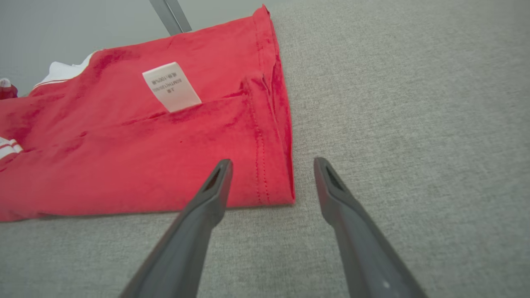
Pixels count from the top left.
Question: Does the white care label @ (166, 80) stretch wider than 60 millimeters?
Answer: no

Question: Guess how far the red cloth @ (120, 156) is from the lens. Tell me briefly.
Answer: From the viewpoint of this photo, the red cloth @ (120, 156) is 15.9 centimeters away.

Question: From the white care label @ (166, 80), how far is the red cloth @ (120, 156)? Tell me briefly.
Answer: The estimated distance from the red cloth @ (120, 156) to the white care label @ (166, 80) is 7.5 centimeters.

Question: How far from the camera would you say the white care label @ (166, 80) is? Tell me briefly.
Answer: The white care label @ (166, 80) appears at a camera distance of 13.5 centimeters.

